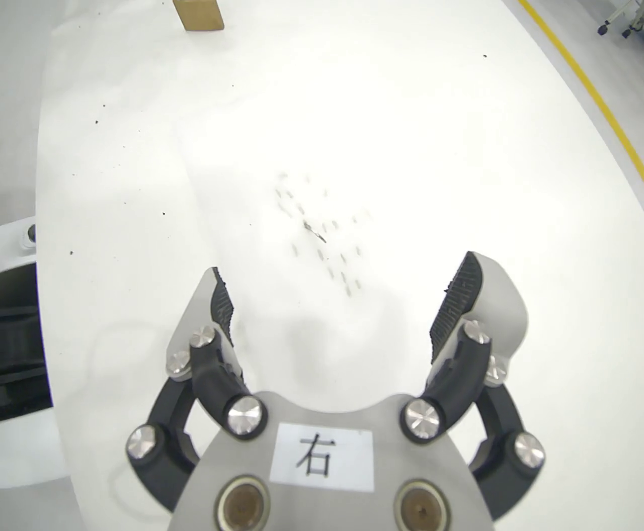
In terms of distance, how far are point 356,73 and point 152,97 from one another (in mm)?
221

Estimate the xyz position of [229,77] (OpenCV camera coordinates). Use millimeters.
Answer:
(-101, -189, 244)

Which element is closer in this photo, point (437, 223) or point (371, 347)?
point (371, 347)

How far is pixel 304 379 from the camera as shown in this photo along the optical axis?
0.581 ft

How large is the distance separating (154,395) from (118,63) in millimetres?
362

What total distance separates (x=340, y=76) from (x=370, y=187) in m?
0.13

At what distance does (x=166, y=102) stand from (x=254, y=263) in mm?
203

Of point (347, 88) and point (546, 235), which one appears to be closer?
point (546, 235)

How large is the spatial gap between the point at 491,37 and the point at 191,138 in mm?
368

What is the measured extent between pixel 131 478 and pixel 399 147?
0.36 metres

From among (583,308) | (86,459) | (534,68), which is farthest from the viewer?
(534,68)

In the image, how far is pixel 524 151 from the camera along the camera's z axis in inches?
9.04

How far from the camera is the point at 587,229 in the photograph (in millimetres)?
212

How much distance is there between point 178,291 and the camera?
0.19 metres

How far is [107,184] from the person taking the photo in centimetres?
21.7

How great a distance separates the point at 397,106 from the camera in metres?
0.24

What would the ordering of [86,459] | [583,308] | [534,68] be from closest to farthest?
[86,459], [583,308], [534,68]

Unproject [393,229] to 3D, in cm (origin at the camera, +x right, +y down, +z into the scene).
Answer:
(6.0, -2.2, 20.6)

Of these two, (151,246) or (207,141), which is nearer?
(151,246)

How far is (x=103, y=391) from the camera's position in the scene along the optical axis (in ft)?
0.57

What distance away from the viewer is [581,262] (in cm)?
20.5

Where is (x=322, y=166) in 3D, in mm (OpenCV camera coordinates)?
(-1, -81, 219)

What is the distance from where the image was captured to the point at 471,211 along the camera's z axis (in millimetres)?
213
